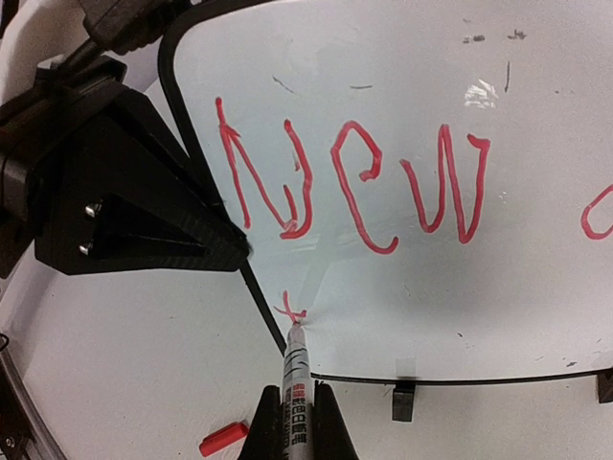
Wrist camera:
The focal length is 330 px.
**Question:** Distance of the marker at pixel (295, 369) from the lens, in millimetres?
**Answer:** 97 mm.

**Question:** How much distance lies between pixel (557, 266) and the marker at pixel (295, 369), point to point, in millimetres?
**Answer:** 108 mm.

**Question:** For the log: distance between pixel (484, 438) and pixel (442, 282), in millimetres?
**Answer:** 143 mm.

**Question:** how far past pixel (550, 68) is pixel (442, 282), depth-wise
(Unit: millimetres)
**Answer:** 61 mm.

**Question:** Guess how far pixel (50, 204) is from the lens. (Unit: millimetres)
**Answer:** 89 mm.

